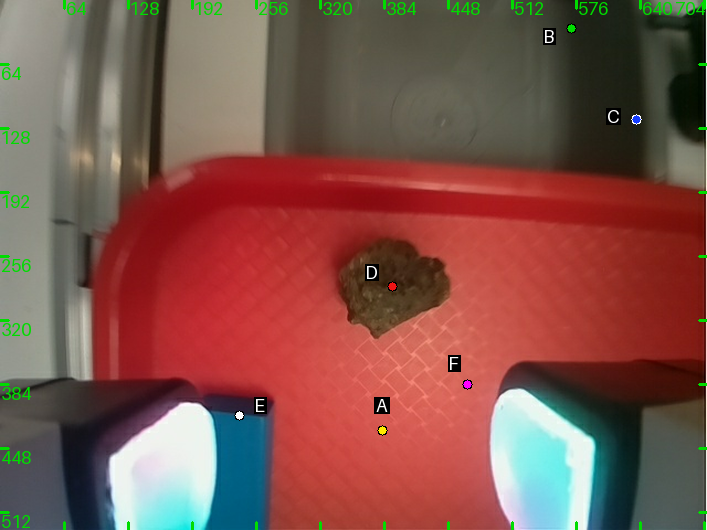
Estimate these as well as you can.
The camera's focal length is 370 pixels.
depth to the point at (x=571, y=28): 6.8 in
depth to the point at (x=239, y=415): 5.9 in
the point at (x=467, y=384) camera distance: 6.7 in
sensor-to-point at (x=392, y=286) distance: 5.3 in
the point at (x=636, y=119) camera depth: 6.9 in
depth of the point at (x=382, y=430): 6.6 in
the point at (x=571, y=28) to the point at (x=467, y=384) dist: 7.5 in
